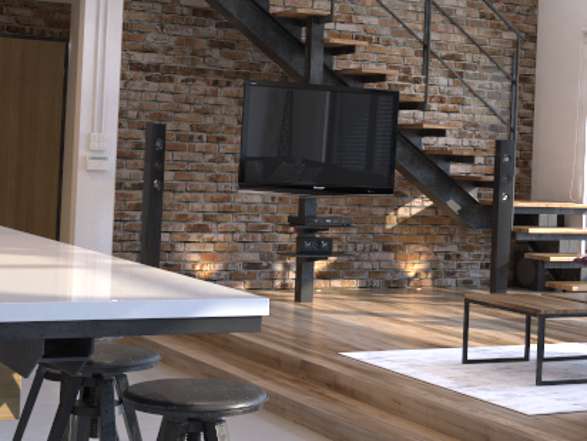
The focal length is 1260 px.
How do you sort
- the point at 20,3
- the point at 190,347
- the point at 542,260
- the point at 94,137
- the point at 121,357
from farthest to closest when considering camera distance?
the point at 20,3
the point at 542,260
the point at 94,137
the point at 190,347
the point at 121,357

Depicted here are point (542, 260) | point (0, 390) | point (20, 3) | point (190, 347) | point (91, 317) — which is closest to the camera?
point (91, 317)

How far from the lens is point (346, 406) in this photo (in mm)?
5732

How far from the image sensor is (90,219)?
9.02m

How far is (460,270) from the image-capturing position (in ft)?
34.2

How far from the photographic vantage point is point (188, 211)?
9335mm

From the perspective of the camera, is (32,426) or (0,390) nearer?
(0,390)

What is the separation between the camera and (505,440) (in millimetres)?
4836

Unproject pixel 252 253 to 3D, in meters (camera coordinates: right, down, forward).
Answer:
(-0.30, 0.24, 9.59)

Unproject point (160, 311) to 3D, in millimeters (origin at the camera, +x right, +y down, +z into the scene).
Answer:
(-261, 178, 2521)

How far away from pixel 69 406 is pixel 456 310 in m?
5.43

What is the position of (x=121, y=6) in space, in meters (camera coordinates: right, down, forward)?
(-1.22, -1.53, 9.02)

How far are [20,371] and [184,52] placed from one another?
684 cm

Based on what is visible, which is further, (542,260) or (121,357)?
(542,260)

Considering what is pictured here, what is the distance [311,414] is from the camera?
18.6 feet

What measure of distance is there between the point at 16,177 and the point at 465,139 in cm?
371

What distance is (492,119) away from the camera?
30.6ft

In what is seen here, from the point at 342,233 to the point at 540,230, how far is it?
1.56m

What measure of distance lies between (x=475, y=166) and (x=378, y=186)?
175 cm

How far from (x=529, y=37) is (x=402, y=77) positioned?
1314 mm

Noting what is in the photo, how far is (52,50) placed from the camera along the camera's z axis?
34.7 feet

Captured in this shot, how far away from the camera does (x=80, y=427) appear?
3760mm

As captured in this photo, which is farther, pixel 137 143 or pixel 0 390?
pixel 137 143
